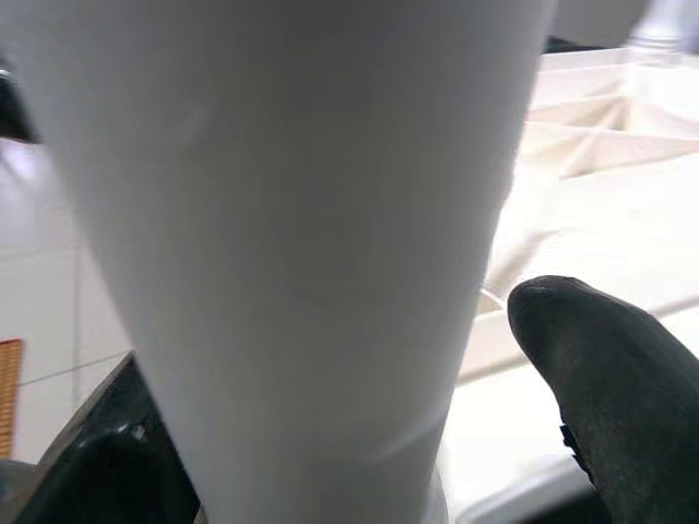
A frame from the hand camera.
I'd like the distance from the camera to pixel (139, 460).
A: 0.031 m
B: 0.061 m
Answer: B: 0.061 m
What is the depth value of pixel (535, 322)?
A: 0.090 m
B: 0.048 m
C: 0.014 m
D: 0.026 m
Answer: A: 0.090 m
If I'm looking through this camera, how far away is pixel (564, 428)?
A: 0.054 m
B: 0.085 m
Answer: B: 0.085 m
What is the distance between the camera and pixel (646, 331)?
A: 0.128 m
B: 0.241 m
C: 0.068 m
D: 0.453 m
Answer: C: 0.068 m
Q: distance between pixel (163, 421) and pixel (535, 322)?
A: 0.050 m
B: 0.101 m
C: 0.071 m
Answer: C: 0.071 m
